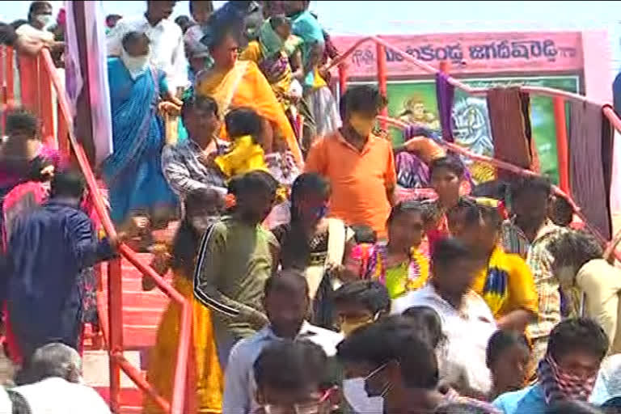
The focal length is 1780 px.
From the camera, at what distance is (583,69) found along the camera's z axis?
81.3ft

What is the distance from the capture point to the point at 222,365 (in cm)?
824

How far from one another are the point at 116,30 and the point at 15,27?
2.18 metres

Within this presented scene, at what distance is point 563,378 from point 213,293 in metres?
2.28

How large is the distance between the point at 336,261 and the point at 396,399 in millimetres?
3178

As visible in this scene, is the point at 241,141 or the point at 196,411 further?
the point at 241,141

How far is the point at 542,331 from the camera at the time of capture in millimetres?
8430

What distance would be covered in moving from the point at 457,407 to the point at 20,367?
337 cm

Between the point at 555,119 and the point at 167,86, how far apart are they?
10.4 ft

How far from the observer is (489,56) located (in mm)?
25016

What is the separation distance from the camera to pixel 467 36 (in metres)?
25.2

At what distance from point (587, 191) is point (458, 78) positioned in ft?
44.8

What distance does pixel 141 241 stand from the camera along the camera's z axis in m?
10.7

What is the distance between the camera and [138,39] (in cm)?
1120

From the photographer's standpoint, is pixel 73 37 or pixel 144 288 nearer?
pixel 73 37

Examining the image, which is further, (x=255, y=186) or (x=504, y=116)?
(x=504, y=116)

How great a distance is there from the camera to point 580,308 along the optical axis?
837 centimetres

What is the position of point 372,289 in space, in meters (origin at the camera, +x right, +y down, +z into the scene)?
(0.25, 0.34, 7.29)

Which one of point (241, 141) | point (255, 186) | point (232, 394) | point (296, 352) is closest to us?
point (296, 352)

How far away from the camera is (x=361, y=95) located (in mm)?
9961

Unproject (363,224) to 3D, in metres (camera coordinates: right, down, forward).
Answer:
(0.30, 0.10, 9.98)

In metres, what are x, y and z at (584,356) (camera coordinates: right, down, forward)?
(0.95, 0.52, 6.22)

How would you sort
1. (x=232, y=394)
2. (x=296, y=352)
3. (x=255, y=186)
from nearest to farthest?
1. (x=296, y=352)
2. (x=232, y=394)
3. (x=255, y=186)
